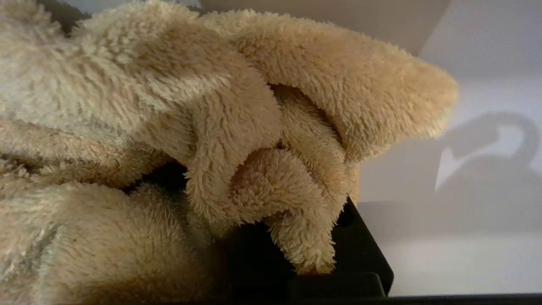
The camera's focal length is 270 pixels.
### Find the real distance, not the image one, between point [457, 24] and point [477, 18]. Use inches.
0.3 inches

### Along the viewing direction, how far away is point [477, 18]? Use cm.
10.1 centimetres

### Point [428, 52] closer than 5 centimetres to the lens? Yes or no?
no

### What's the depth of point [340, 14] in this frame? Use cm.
9.9 centimetres

